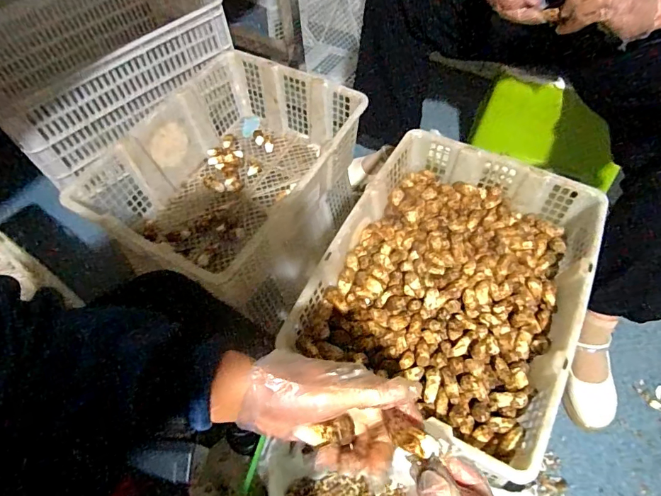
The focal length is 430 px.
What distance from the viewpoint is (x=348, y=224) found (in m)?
0.66

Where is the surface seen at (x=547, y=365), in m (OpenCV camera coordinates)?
(0.283, 0.153, 0.542)

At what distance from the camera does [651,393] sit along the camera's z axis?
79.8cm

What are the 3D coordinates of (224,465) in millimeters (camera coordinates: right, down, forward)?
(-190, 396, 784)

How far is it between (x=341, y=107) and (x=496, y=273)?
0.46m

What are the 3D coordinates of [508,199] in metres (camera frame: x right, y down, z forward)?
(0.314, -0.085, 0.736)

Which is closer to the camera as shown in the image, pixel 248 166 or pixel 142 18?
pixel 248 166

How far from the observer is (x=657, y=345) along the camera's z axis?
33.43 inches

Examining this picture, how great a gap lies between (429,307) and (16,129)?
3.059 ft

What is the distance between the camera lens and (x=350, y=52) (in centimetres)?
140.3

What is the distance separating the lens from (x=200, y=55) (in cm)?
110.6

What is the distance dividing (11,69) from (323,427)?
1326 millimetres

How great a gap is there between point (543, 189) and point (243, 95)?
0.67 m

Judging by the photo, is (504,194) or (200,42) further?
(200,42)

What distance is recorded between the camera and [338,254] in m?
0.64

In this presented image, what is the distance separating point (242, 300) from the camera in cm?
71.8

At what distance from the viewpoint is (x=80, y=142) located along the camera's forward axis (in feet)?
3.35

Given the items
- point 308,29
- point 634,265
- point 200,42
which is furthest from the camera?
point 308,29

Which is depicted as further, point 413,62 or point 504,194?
point 413,62

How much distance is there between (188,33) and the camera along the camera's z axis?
1056 millimetres

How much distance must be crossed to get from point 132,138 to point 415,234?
1.765 feet

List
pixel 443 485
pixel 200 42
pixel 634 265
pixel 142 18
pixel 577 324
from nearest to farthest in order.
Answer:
pixel 443 485
pixel 577 324
pixel 634 265
pixel 200 42
pixel 142 18

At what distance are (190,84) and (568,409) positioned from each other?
38.09 inches
